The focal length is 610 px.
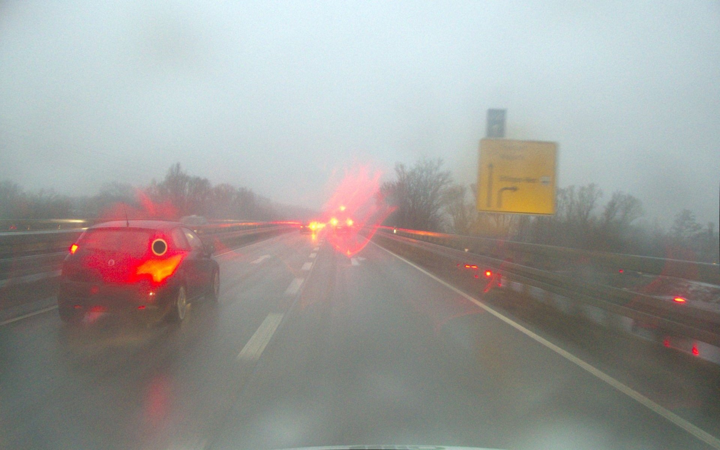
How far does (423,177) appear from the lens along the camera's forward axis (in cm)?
1937

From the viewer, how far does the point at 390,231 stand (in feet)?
124

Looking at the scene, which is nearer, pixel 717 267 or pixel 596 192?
pixel 717 267

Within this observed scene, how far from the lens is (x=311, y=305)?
10.8m

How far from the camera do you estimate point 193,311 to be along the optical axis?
9.22 meters

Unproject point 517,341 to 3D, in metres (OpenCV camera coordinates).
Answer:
(1.95, 1.47, 7.78)

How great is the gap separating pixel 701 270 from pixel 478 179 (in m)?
12.9

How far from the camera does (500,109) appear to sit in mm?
19182

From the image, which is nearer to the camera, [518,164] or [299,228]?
[518,164]

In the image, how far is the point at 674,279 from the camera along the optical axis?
7.26 m

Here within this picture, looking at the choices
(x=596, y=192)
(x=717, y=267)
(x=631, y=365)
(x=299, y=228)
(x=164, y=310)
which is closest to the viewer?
(x=717, y=267)

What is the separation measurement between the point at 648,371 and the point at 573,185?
43.9ft

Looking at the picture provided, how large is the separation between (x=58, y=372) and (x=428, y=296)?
13.6 meters

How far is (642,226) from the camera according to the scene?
18.3 meters

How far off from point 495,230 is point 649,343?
37.1 ft

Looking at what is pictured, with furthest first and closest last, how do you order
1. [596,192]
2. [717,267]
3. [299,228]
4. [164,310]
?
1. [299,228]
2. [596,192]
3. [164,310]
4. [717,267]

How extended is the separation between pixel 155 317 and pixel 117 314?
62cm

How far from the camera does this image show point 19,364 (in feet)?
21.4

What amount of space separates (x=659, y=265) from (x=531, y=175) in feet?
39.9

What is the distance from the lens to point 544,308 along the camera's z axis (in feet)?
34.5

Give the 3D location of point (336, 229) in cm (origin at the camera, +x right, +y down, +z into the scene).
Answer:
(-325, 89, 6749)

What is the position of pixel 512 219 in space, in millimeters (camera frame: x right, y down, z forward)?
(4617, -67, 19149)
